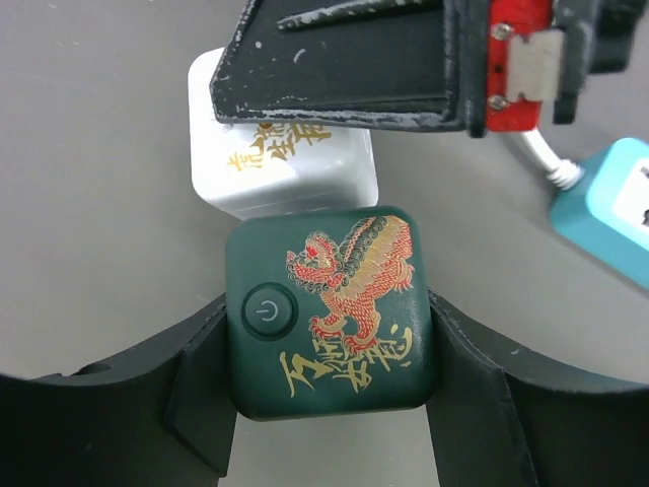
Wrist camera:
Operator: Give the depth of point (211,365) relative to the camera. (Unit: centimetres) Answer in a sentence.
Robot: The camera sees point (211,365) at a depth of 10.1cm.
Operator: Which is closer to where the photo was taken from, point (529,379) or the power symbol at (265,311)? Answer in a sentence.
Robot: Depth-wise, of point (529,379) and the power symbol at (265,311), the nearer is point (529,379).
Operator: From the camera, how far is point (398,36) in centimetres? Answer in a sentence.
Robot: Looking through the camera, point (398,36) is about 8.7cm away.
Operator: Which is at a greater distance from the camera, the dark green dragon-printed power cube at (334,294) or point (516,462)? Answer in a sentence.
Robot: Of the dark green dragon-printed power cube at (334,294) and point (516,462), the one farther from the camera is the dark green dragon-printed power cube at (334,294).
Operator: What is the true 3D distance from point (529,379) to the dark green dragon-printed power cube at (334,294) in centimetres? Answer in a sentence.
Robot: The actual distance between point (529,379) and the dark green dragon-printed power cube at (334,294) is close to 5.5cm.
Operator: Point (557,59) — depth in centimetres? Answer in a sentence.
Robot: The camera is separated from point (557,59) by 6.1cm.
Operator: Determine the distance from point (96,66) to point (211,365). (Unit: centimetres) Answer in a sentence.
Robot: The 3D distance between point (96,66) and point (211,365) comes to 21.0cm.
